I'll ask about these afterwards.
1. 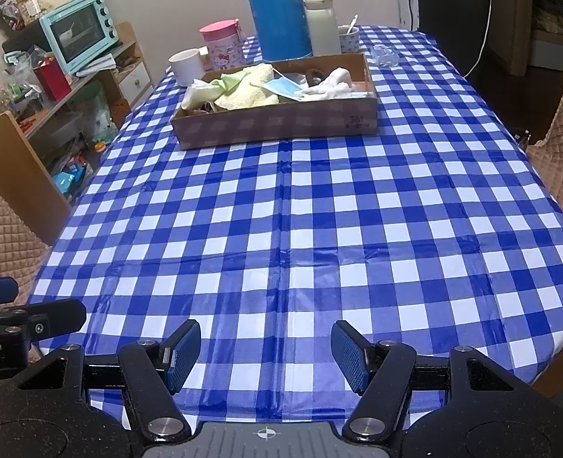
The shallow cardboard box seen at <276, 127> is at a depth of 0.53m.
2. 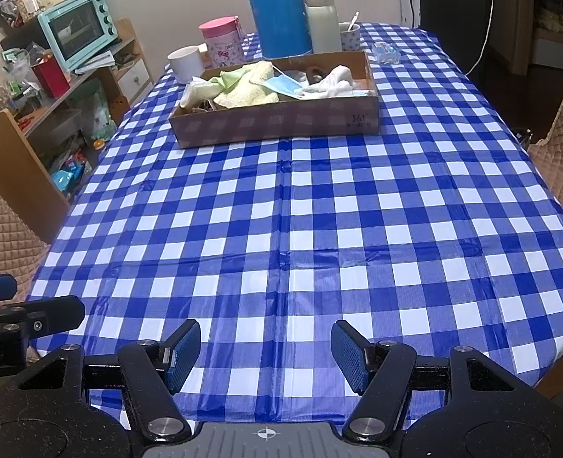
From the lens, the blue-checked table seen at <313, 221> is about 0.41m away.
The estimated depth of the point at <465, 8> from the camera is 0.90m.
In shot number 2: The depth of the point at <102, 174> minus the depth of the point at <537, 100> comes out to -1.32m.
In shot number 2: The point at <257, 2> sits 0.65m from the camera.
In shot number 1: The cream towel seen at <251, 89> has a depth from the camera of 0.57m.
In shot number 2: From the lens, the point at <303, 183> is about 0.46m away.
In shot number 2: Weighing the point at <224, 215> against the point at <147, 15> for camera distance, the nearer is the point at <224, 215>.
